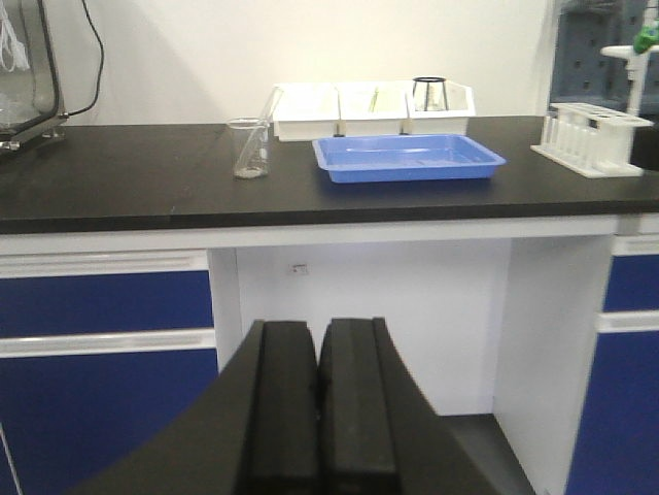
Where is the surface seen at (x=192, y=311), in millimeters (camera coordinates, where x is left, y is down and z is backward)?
(210, 142, -845)

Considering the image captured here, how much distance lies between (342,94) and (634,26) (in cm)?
83.5

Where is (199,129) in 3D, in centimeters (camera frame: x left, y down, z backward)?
(31.9, -25.9, -135.9)

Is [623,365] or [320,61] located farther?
[320,61]

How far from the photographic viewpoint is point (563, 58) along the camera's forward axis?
138.6 cm

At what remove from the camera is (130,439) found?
92.3cm

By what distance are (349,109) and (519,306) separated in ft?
2.013

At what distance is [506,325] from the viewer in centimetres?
125.9

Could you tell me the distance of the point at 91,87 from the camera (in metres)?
1.388

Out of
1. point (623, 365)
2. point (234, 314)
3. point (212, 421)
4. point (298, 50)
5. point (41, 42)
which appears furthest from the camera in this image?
point (298, 50)

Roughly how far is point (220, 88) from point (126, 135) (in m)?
0.289

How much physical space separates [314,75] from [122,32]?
0.518m

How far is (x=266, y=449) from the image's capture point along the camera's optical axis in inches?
3.14

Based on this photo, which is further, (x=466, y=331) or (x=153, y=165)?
(x=466, y=331)

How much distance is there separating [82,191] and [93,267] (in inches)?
5.84

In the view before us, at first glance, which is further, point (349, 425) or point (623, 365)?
point (623, 365)

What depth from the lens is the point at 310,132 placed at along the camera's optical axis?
1.197 metres

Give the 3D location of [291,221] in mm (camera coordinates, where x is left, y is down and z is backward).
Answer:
(41, -8, -776)

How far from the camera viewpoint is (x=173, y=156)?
3.550ft

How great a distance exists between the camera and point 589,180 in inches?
34.55

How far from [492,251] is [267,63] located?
0.768 m

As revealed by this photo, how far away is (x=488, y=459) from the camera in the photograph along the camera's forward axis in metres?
1.273

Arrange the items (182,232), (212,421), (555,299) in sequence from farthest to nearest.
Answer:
(555,299) > (182,232) > (212,421)
